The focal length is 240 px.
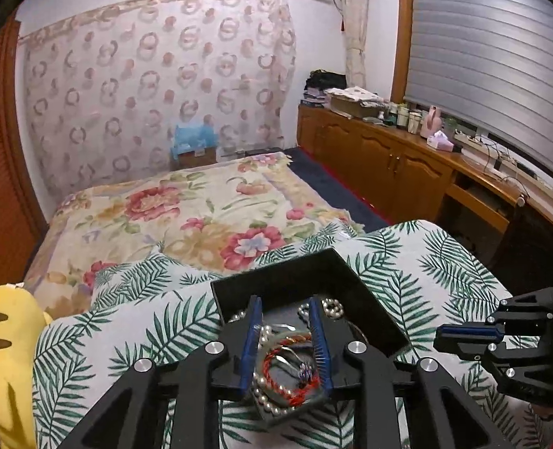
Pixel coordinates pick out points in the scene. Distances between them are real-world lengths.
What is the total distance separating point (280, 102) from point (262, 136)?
0.350m

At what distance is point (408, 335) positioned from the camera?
0.210m

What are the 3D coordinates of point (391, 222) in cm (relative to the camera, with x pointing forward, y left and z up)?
(145.1, -75.9, 2.4)

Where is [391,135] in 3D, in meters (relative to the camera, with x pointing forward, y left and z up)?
(1.284, -0.699, 0.561)

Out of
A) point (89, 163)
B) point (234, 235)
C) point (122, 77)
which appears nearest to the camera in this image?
point (234, 235)

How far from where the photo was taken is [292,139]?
2205 mm

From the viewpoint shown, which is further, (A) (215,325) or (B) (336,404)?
(A) (215,325)

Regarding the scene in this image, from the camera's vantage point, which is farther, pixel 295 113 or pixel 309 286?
pixel 295 113

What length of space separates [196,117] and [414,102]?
5.674 feet

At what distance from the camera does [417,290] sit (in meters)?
0.261

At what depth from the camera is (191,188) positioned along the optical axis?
3.486 ft

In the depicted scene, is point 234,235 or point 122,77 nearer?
point 234,235

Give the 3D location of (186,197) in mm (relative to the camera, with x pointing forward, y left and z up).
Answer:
(996, 395, 123)

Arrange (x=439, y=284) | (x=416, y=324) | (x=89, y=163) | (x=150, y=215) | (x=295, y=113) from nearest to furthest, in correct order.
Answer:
(x=416, y=324) → (x=439, y=284) → (x=150, y=215) → (x=89, y=163) → (x=295, y=113)

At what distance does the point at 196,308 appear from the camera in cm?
23.4

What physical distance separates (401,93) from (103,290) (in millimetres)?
2171

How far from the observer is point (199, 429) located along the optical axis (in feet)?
0.129

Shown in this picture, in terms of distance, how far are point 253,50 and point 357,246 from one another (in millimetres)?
1941

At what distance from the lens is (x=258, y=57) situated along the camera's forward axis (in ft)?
5.282

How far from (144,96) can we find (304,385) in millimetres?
1959

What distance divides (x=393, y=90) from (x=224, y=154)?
1514 millimetres

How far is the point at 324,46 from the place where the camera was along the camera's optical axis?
1759 millimetres

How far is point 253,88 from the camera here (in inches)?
69.25
